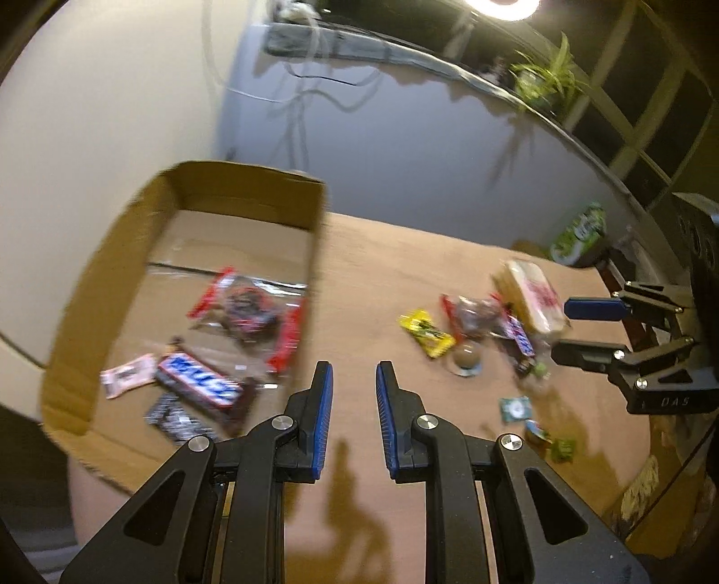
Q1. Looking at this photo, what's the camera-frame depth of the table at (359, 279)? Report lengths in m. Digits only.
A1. 0.261

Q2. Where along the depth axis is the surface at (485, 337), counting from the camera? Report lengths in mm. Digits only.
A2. 262

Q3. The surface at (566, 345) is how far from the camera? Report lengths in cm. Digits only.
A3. 12.7

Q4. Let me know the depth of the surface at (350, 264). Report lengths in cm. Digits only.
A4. 26.7

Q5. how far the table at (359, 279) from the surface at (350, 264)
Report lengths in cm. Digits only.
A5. 1.8

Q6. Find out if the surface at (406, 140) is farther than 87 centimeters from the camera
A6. Nope.

